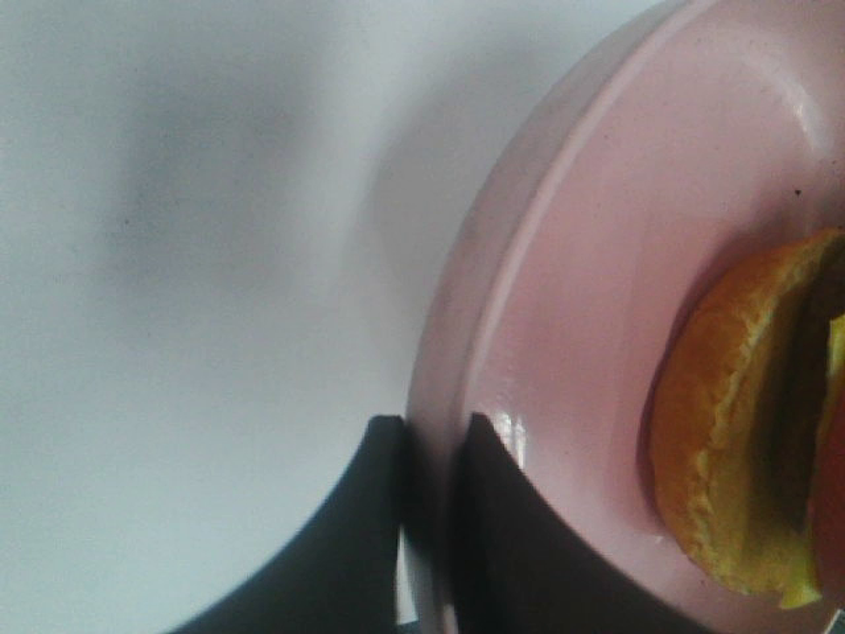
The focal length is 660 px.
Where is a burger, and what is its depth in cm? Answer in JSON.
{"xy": [741, 422], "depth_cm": 15.8}
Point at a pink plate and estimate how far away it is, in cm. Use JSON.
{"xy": [594, 266], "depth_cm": 15.1}
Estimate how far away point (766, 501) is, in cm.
16.3
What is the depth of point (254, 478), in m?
0.193
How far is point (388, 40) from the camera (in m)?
0.195
